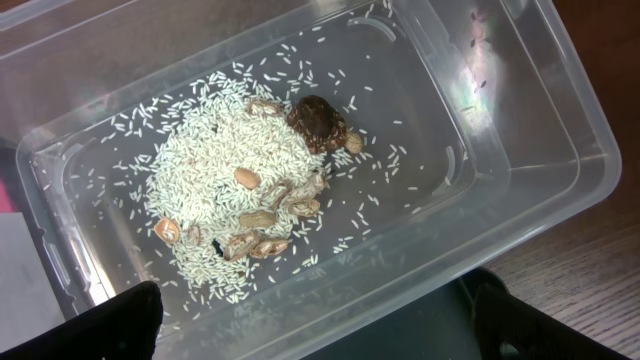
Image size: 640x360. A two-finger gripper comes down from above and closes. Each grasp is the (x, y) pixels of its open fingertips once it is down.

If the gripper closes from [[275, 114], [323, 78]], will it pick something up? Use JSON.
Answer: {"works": false, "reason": "slips"}

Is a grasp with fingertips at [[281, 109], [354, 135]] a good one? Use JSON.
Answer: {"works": false, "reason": "slips"}

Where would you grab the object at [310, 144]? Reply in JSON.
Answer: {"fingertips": [[288, 154], [350, 98]]}

